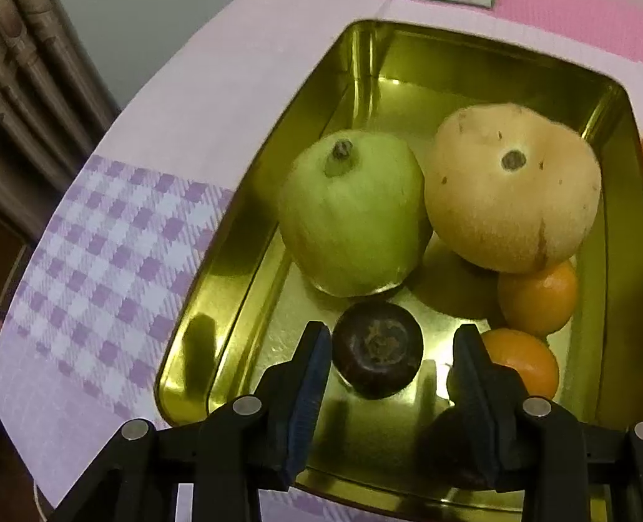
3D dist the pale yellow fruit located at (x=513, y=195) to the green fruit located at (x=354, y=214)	2 inches
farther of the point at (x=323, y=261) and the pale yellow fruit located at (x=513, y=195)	the point at (x=323, y=261)
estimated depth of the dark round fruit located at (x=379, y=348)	6 inches
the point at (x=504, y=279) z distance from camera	6 inches
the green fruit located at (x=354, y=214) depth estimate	5 inches
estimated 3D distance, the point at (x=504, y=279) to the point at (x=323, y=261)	3 inches
